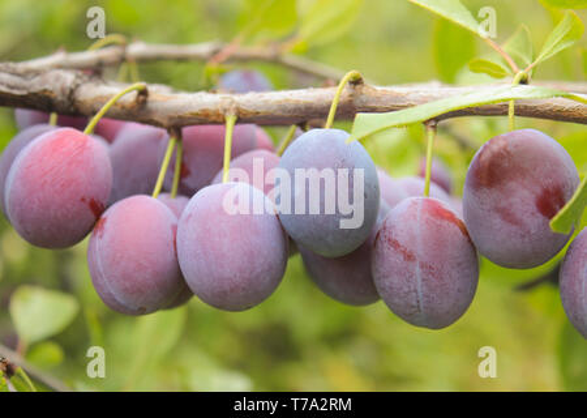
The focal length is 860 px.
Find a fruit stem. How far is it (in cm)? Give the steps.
Pixel: (429, 156)
Endpoints: (427, 196), (432, 122)
Size in pixels = sqrt((432 - 427)^2 + (196 - 122)^2) = 74 px
Real size: about 2.3 cm
Distance = focal length * real size / size in pixels = 860 * 2.3 / 74 = 26.7 cm
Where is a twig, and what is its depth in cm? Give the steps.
Pixel: (178, 56)
Endpoints: (24, 62), (342, 72)
Size in pixels = sqrt((342 - 24)^2 + (72 - 62)^2) = 318 px
Real size: about 14.3 cm
Distance = focal length * real size / size in pixels = 860 * 14.3 / 318 = 38.7 cm
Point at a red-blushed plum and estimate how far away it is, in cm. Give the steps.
Pixel: (518, 197)
Endpoints: (506, 267), (530, 129)
Size in pixels = sqrt((530 - 506)^2 + (267 - 129)^2) = 140 px
Real size: about 4.1 cm
Distance = focal length * real size / size in pixels = 860 * 4.1 / 140 = 25.2 cm
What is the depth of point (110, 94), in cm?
29.8
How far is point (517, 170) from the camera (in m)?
0.254
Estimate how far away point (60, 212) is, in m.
0.276
